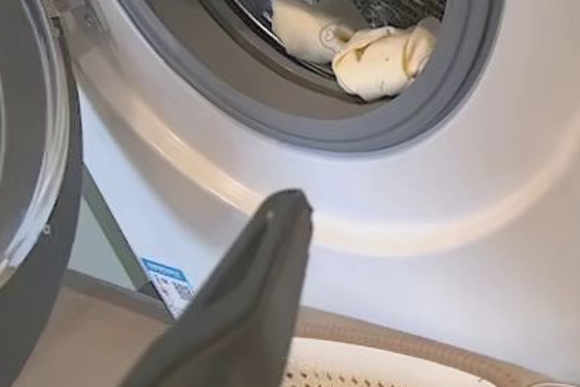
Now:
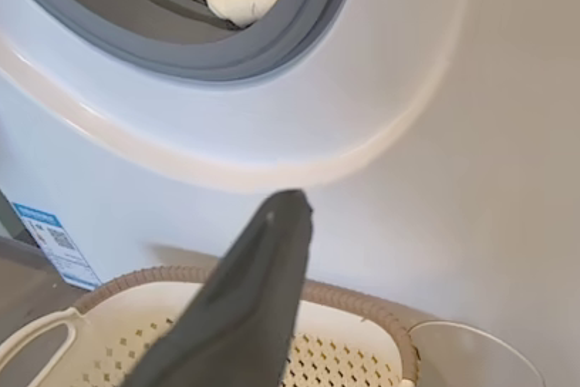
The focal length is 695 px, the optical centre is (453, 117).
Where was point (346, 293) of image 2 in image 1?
[463, 353]
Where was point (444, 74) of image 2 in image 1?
[575, 153]
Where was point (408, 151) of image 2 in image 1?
[535, 222]
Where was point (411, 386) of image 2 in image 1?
out of view
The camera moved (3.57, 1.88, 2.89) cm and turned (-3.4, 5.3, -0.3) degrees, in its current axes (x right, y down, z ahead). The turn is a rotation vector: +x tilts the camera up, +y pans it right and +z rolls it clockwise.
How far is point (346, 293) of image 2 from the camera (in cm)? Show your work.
Match in image 1: (463, 353)
Lens distortion: small
Corrected for the turn = (463, 353) rotated by (3.4, -5.3, 0.3) degrees = (398, 308)
Disparity in x = 398 - 346 = 52 px
Pixels from centre = 398 - 453 = -55 px
Depth = (focal length * move right - pixels from centre * move ahead) / disparity = (695 * 3.57 - (-55) * 2.89) / 52 = (2481.15 - (-158.95)) / 52 = 2640.1 / 52 = 50.8 cm
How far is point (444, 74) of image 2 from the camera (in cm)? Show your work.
Match in image 1: (575, 153)
Lens distortion: small
Corrected for the turn = (575, 153) rotated by (3.4, -5.3, 0.3) degrees = (509, 112)
Disparity in x = 509 - 444 = 65 px
Pixels from centre = 509 - 453 = 56 px
Depth = (focal length * move right - pixels from centre * move ahead) / disparity = (695 * 3.57 - 56 * 2.89) / 65 = (2481.15 - 161.84) / 65 = 2319.31 / 65 = 35.7 cm
